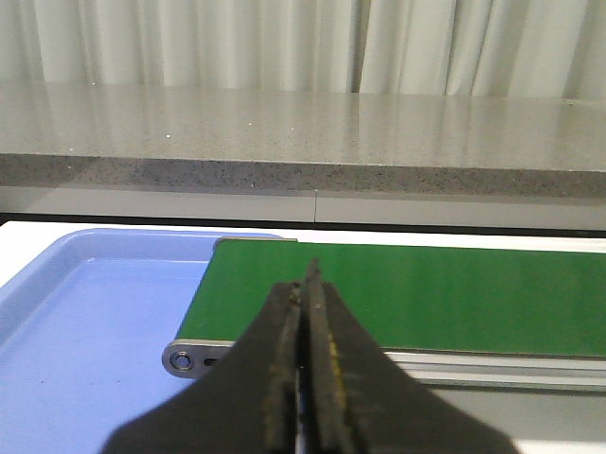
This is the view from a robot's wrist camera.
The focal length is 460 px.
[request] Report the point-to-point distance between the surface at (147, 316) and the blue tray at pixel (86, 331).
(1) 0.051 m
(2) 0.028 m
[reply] (1)
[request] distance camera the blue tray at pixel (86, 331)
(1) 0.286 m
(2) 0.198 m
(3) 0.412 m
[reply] (3)
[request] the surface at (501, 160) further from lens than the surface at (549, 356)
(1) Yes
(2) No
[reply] (1)
